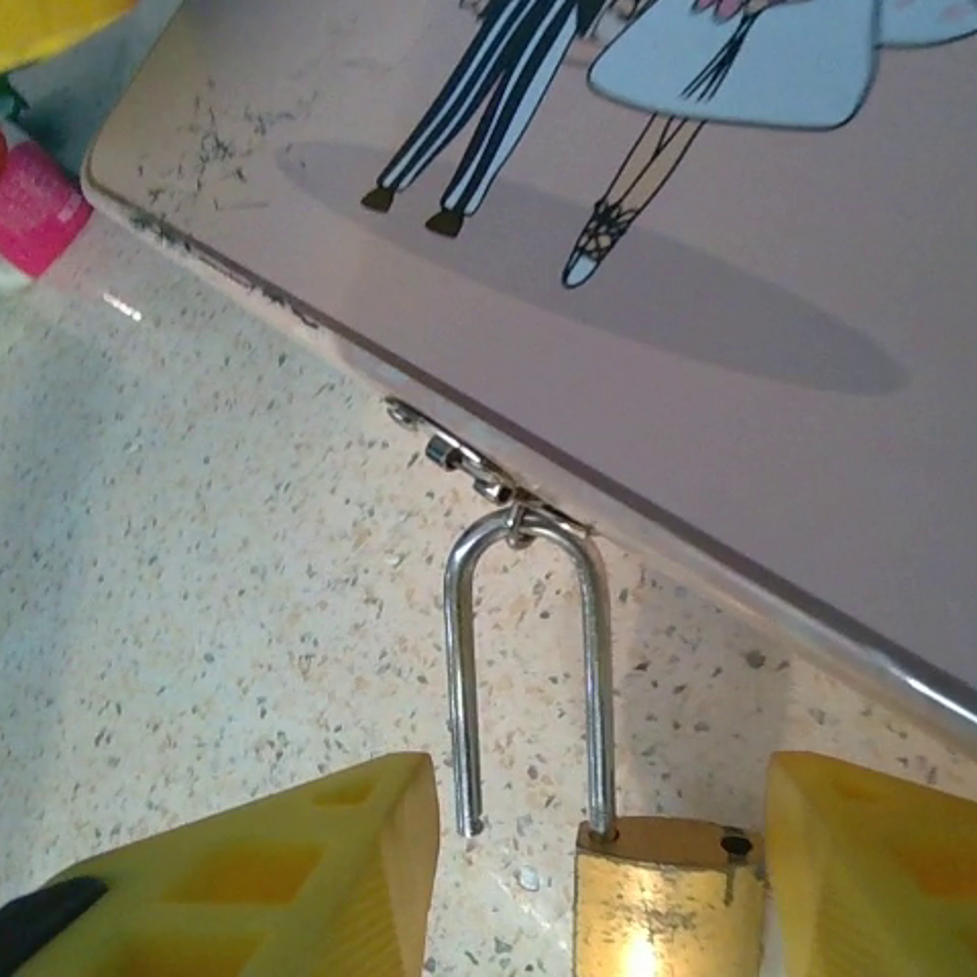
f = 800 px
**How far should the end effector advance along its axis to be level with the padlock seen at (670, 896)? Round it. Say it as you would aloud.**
one centimetre

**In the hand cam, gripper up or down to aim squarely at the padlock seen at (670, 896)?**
down

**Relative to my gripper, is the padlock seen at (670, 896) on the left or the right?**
right

